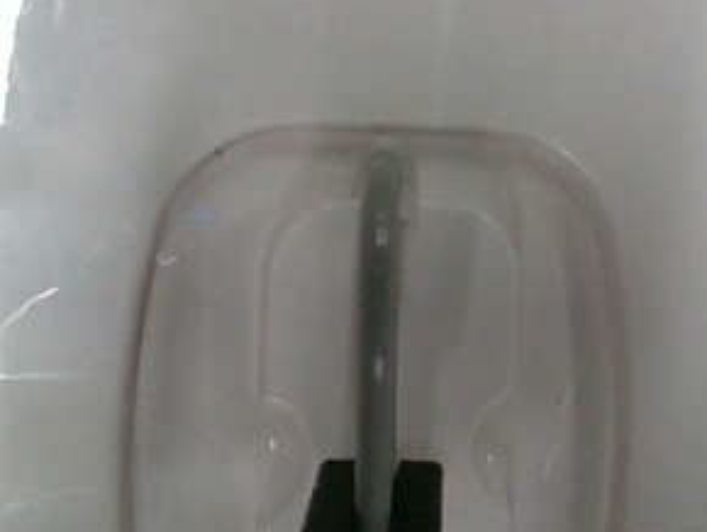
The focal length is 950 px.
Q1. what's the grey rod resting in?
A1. The grey rod is in a clear plastic tray with rounded corners.

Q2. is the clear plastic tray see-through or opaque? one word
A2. See-through

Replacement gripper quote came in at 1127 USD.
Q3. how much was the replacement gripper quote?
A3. The replacement gripper quote was 1127 USD.

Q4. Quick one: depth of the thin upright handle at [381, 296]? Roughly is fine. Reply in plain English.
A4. 7 in.

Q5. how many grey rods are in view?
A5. Just one

